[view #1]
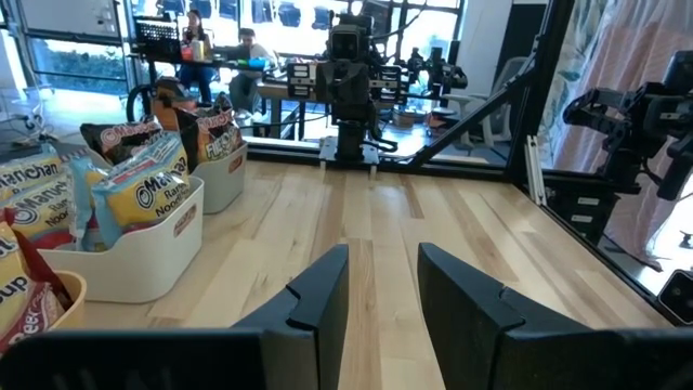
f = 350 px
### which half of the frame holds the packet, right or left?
left

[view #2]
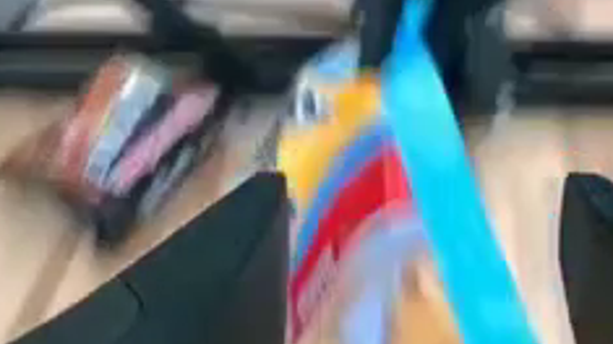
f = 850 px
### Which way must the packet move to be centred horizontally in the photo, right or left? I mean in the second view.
right

